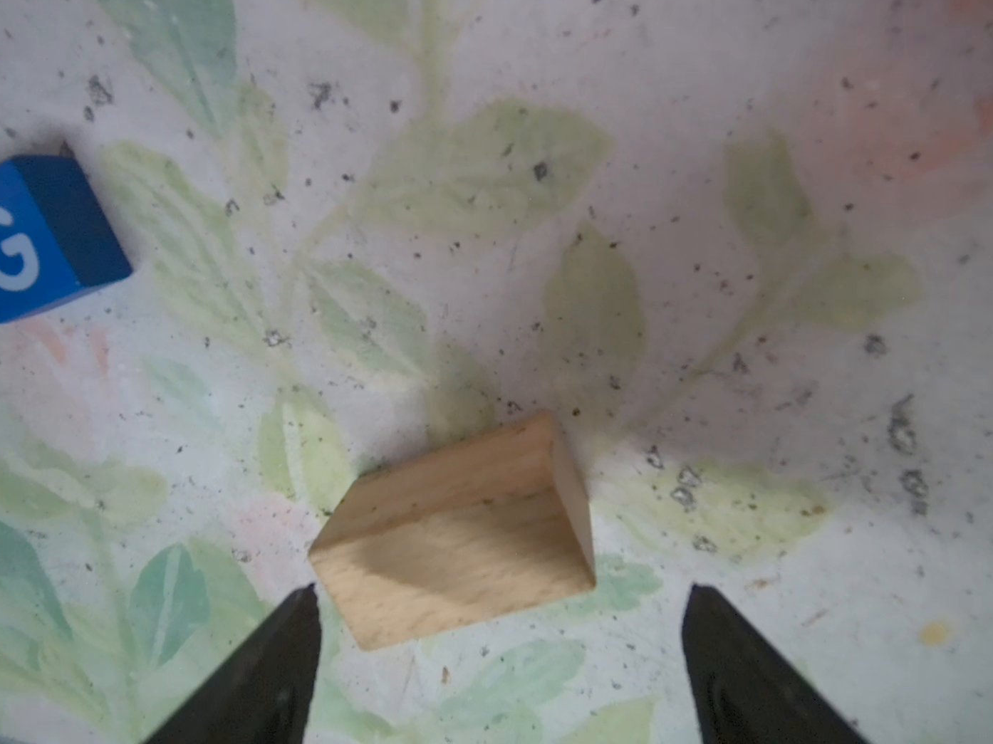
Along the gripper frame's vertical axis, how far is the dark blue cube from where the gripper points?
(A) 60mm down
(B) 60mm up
B
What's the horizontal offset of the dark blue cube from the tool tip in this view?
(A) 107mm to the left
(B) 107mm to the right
A
